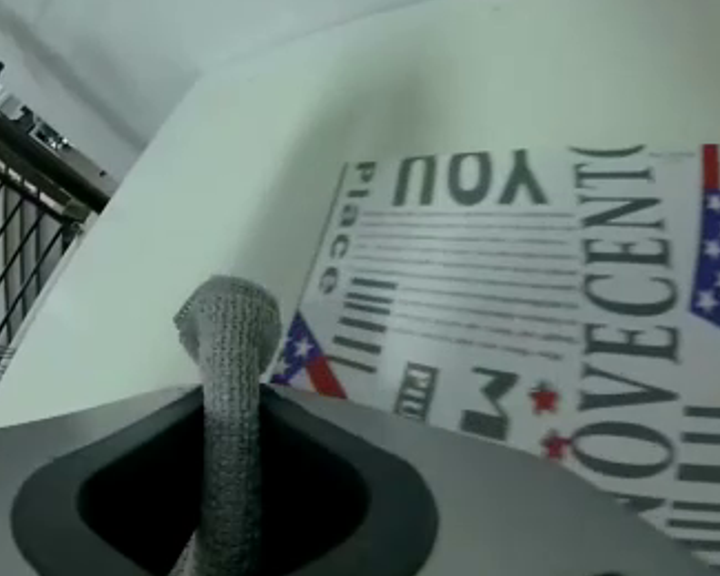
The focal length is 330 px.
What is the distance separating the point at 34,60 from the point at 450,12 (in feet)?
2.968

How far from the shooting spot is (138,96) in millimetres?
498

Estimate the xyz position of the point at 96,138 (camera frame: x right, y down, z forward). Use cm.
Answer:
(-76.1, -43.9, 71.5)

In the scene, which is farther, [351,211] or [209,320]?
[351,211]

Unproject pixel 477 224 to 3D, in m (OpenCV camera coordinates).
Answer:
(0.043, -0.022, 0.127)

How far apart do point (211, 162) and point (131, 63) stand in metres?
0.393

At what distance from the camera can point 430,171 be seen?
0.469 feet

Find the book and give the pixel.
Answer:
(585, 306)

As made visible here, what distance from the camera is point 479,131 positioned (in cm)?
18.9

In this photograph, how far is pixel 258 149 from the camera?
0.262 meters

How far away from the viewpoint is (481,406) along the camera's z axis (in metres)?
0.103

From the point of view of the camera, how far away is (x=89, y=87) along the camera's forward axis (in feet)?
1.615

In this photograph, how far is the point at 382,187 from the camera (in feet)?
0.488

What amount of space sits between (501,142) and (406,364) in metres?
0.137

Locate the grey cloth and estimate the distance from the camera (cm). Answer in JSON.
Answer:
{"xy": [224, 331], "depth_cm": 9.5}

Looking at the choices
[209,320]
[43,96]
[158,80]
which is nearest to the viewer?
[209,320]

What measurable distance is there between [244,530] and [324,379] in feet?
0.182

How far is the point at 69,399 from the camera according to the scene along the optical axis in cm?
21.0

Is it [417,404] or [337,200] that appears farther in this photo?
[337,200]
